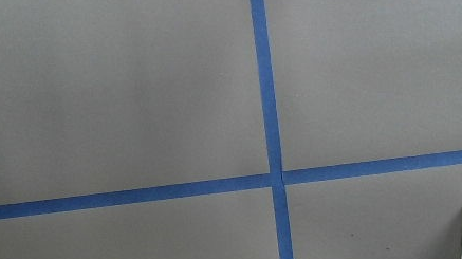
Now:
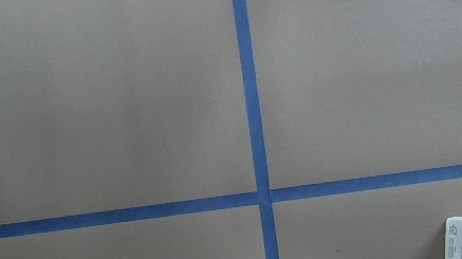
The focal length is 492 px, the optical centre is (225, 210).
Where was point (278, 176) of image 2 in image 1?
[292, 157]
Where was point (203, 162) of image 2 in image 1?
[214, 142]
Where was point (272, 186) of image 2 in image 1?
[285, 168]
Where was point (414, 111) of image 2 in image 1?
[434, 92]
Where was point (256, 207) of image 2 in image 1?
[268, 190]
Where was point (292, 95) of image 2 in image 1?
[307, 74]
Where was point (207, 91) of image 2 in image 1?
[219, 68]
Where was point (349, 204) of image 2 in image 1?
[364, 187]
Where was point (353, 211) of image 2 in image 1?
[369, 195]
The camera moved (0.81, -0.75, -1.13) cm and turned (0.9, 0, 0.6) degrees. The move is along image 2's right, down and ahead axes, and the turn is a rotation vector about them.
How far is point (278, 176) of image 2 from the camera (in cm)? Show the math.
Match in image 1: (292, 157)
Lens distortion: small
Corrected for the turn = (292, 157) rotated by (-0.9, 0, -0.6) degrees = (291, 164)
Shift in x = 291 − 278 = 13 px
Pixels from centre = 291 − 225 = 66 px
Depth = (focal length × move right − pixels from centre × move ahead) ÷ shift = (492 × 0.81 − 66 × (-1.13)) ÷ 13 = (398.52 − (-74.58)) ÷ 13 = 473.1 ÷ 13 = 36.4 cm
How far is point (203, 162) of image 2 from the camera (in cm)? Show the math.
Match in image 1: (214, 142)
Lens distortion: small
Corrected for the turn = (214, 142) rotated by (-0.9, 0, -0.6) degrees = (213, 150)
Shift in y = 150 − 162 = -12 px
Pixels from centre = 150 − 210 = -60 px
Depth = (focal length × move down − pixels from centre × move ahead) ÷ shift = (492 × (-0.75) − (-60) × (-1.13)) ÷ (-12) = (-369 − 67.8) ÷ (-12) = -436.8 ÷ (-12) = 36.4 cm
